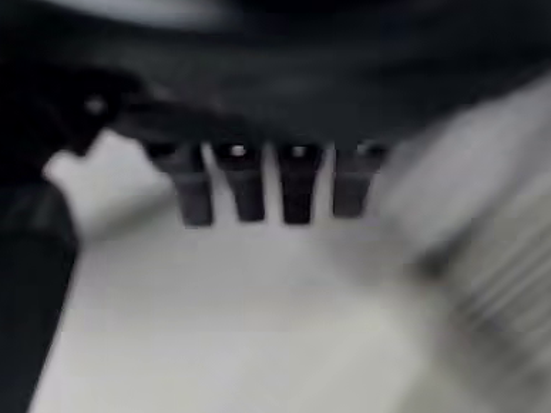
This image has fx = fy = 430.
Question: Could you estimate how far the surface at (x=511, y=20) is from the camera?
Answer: 6.2 centimetres

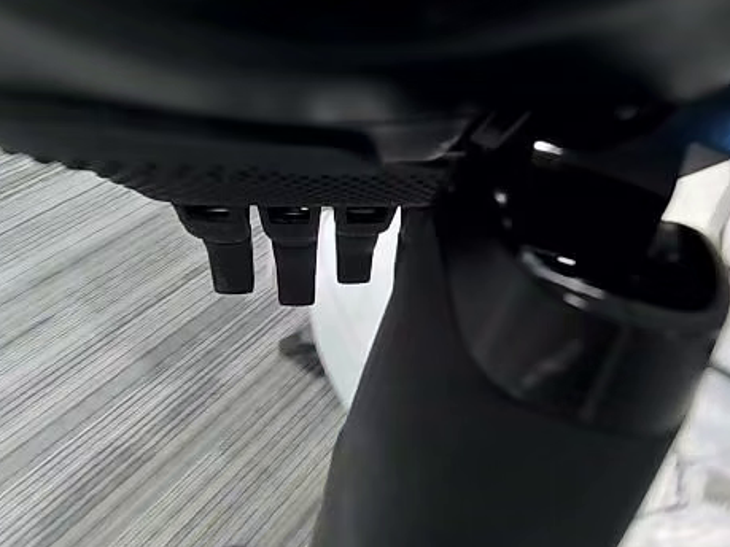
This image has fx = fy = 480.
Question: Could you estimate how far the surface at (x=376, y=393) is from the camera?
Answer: 9.3 centimetres

